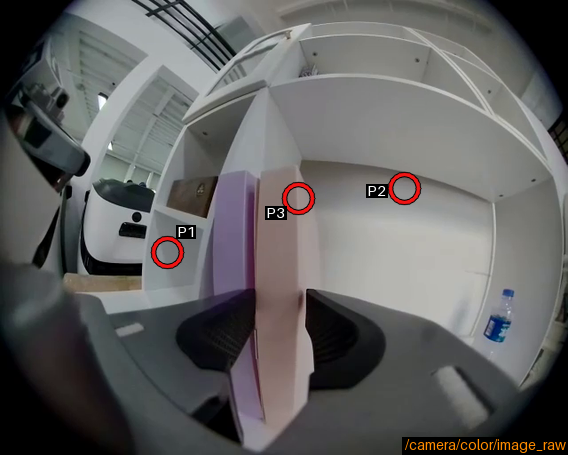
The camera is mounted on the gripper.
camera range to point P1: 31.2 cm
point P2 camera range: 29.3 cm
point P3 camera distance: 11.0 cm
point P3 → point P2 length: 38.7 cm
